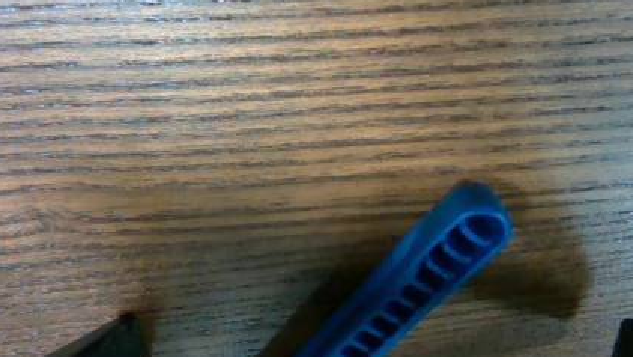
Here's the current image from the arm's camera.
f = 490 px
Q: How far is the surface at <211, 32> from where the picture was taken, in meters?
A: 0.073 meters
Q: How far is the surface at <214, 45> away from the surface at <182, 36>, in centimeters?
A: 0.5 centimeters
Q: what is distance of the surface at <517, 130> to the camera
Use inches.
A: 3.1 inches
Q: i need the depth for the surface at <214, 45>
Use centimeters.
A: 7.4 centimeters
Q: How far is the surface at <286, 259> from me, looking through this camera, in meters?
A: 0.093 meters
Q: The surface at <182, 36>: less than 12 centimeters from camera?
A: yes
